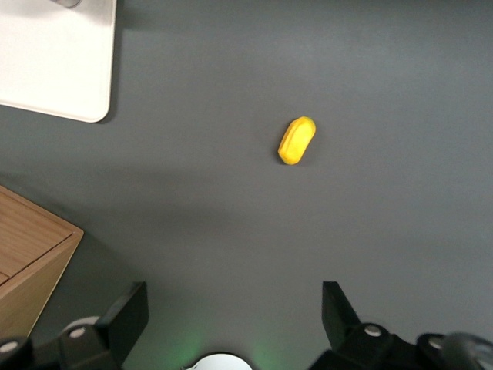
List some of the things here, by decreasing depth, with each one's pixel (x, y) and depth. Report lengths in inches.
white tray: [55, 59], 18.8 in
wooden box: [37, 246], 18.8 in

